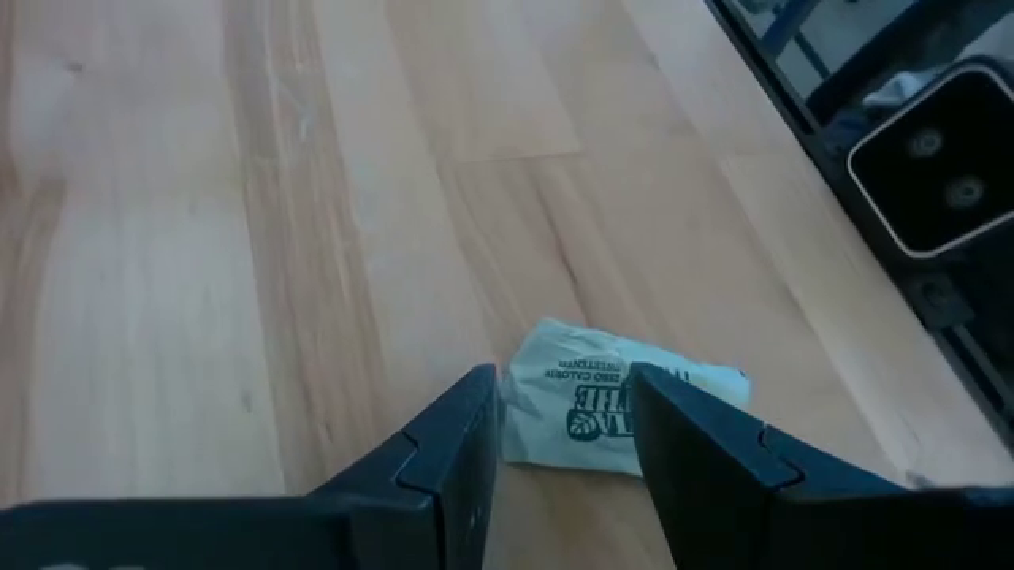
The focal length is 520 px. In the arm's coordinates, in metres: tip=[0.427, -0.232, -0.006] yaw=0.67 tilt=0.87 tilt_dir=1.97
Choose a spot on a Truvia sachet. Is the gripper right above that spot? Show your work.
Truvia sachet: at (621, 415)
Spot straight below the gripper: (558, 380)
Offset right in the image ~ 0.008 m
Offset up in the image ~ -0.010 m
Image right, in the arm's axes = (cos(yaw), sin(yaw)) = (cos(0.67), sin(0.67)) = (0.784, 0.621)
Image up, in the arm's axes = (-sin(yaw), cos(yaw)) = (-0.621, 0.784)
Move = offset right * image right + offset up * image up = 0.008 * (0.784, 0.621) + (-0.010) * (-0.621, 0.784) = (0.012, -0.003) m
Goal = tip + move = (0.427, -0.232) + (0.012, -0.003) = (0.439, -0.235) m
Length of the move = sqrt(0.012**2 + (-0.003)**2) = 0.012 m
Lined up (within 0.02 m)? 0.012 < 0.02, so yes
